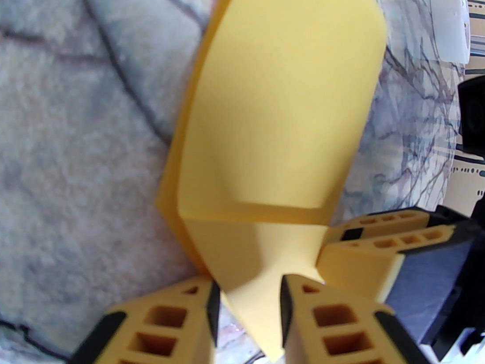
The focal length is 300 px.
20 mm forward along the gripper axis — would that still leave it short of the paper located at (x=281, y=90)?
yep
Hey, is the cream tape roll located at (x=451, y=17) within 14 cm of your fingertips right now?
nope
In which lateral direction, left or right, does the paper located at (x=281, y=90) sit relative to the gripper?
right
